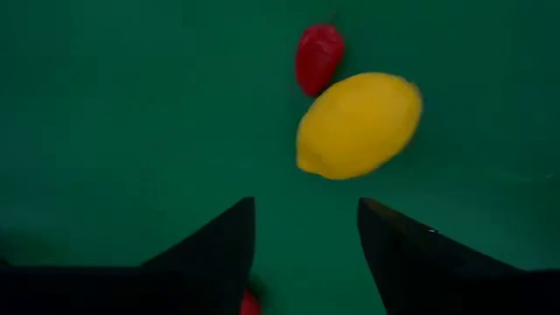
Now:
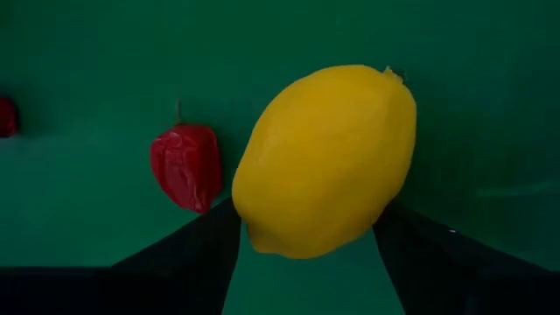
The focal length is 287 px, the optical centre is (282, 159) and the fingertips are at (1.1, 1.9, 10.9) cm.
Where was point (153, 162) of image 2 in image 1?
[302, 39]
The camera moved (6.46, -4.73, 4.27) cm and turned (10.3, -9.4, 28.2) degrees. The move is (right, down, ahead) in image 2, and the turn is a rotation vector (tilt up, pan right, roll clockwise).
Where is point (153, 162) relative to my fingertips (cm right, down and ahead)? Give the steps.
Same point in image 1: (302, 39)
Lens distortion: small
With the camera's turn undone = (302, 39) rotated by (-10.3, 9.4, -28.2) degrees = (301, 87)
Disparity in x = 301 - 153 = 148 px
Pixels from centre = 301 - 282 = 19 px
Depth = (focal length * move right - pixels from centre * move ahead) / disparity = (287 * 6.46 - 19 * 4.27) / 148 = (1854.02 - 81.13) / 148 = 1772.89 / 148 = 12.0 cm
Right of the camera = (x - centre x) * depth / focal length = (153 - 282) * 12.0 / 287 = -5.4 cm
Down from the camera = (y - centre y) * depth / focal length = (162 - 159) * 12.0 / 287 = 0.1 cm
Offset = (right, down, depth) - fingertips = (-5.4, 0.1, 12.0) - (1.1, 1.9, 10.9) = (-6.5, -1.8, 1.1) cm
If I closed now, would that point be between the fingertips? no
